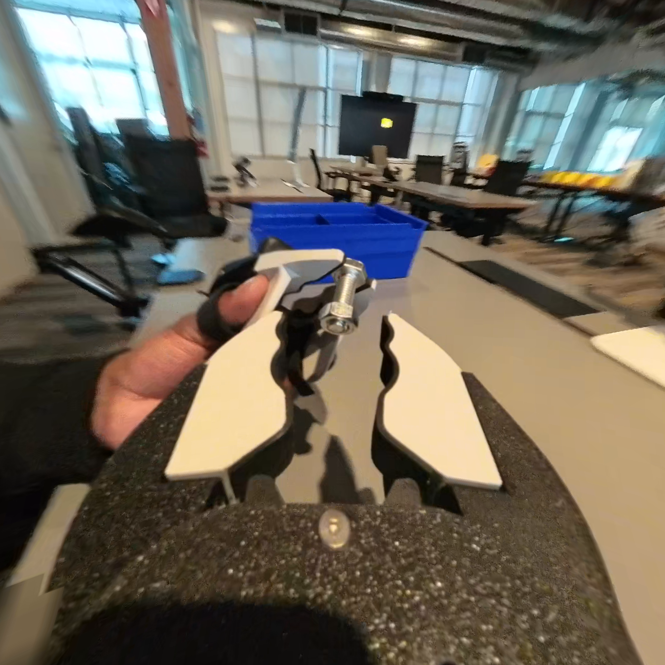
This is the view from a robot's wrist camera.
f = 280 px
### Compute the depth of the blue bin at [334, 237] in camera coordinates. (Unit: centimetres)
44.2 cm

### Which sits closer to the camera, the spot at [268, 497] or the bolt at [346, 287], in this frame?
the spot at [268, 497]

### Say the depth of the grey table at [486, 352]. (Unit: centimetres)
34.3 cm

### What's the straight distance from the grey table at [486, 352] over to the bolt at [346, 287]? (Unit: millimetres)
282 mm

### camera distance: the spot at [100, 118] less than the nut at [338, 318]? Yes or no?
no

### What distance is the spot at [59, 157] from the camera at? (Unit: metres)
2.920 m

